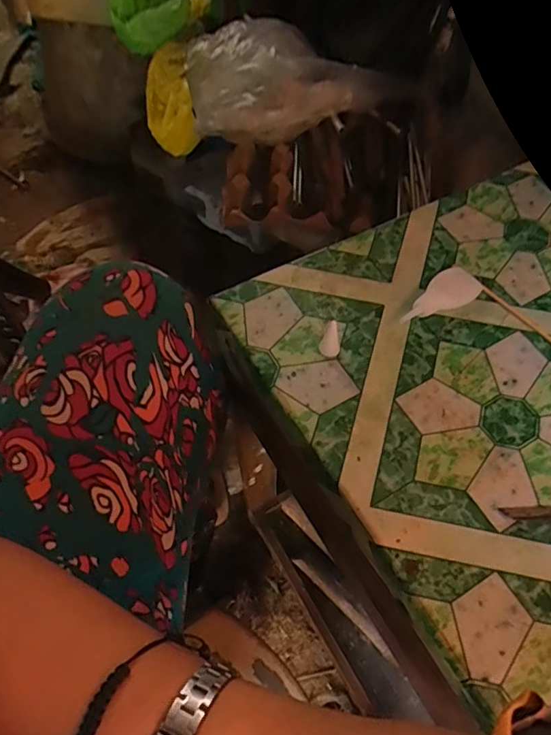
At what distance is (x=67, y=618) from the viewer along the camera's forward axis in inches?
8.38

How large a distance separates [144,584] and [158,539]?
32 mm

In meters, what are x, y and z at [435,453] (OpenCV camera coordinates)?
(0.106, 0.057, 0.330)

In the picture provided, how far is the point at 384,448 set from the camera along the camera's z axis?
0.331 metres

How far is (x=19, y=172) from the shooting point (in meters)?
1.222

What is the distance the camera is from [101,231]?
3.417 feet

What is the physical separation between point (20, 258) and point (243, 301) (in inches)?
29.19

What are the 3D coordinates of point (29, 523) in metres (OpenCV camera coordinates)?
(-0.157, 0.100, 0.325)

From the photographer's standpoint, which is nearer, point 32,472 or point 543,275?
point 32,472

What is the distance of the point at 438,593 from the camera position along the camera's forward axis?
0.284 m

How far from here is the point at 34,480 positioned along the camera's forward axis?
0.331 metres

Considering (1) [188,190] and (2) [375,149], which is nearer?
(2) [375,149]

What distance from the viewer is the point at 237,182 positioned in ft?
2.001

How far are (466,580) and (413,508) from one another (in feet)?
0.166

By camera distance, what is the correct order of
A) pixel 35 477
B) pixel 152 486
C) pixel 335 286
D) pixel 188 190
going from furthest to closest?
pixel 188 190, pixel 335 286, pixel 152 486, pixel 35 477

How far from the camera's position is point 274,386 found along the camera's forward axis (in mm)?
354

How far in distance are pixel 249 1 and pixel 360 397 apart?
675 mm

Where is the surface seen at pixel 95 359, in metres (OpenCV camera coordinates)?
(-0.124, -0.005, 0.357)

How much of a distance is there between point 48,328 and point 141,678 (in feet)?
0.845

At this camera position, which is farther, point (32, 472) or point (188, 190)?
point (188, 190)

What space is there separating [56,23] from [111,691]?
1129mm

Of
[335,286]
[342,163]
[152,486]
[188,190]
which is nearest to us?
[152,486]

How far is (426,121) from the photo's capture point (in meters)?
0.679
